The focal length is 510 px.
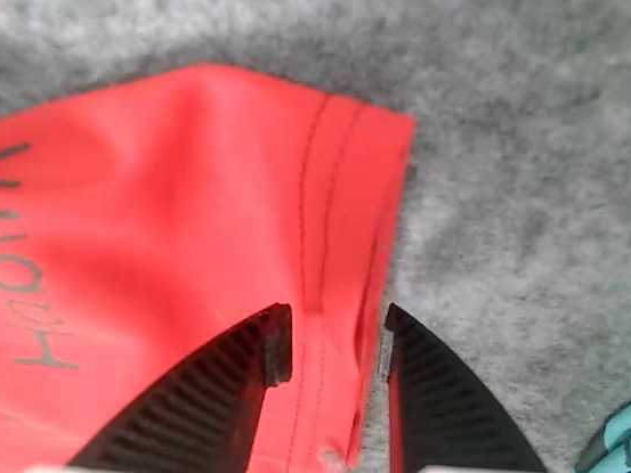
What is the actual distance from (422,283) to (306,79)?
60 mm

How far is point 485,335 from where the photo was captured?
0.14 m

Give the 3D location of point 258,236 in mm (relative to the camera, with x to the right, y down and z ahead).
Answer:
(-13, 0, 115)

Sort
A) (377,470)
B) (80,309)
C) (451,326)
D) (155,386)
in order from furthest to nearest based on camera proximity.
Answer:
1. (377,470)
2. (451,326)
3. (80,309)
4. (155,386)

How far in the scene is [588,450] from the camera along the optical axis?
164 millimetres

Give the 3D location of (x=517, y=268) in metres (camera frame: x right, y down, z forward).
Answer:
(0.050, 0.008, 0.126)

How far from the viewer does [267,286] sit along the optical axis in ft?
0.41

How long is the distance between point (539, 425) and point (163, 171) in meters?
0.14

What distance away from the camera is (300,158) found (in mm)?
106

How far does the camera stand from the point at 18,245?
0.11m

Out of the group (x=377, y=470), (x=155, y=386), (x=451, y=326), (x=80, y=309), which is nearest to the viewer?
(x=155, y=386)

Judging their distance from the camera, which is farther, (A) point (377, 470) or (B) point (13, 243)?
(A) point (377, 470)

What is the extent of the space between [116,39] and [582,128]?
0.10 metres

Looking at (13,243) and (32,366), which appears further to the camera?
(32,366)

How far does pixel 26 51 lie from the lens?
0.11 metres

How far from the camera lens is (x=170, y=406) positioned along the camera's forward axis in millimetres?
93

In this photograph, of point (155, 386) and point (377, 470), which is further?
point (377, 470)

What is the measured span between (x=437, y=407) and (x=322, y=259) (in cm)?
4.1

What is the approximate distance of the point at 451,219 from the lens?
120mm

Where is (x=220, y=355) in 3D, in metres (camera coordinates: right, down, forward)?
(-0.020, 0.025, 0.108)

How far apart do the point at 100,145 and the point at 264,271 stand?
0.144 feet

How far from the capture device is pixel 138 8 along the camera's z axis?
0.10 metres

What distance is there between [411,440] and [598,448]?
0.11 m
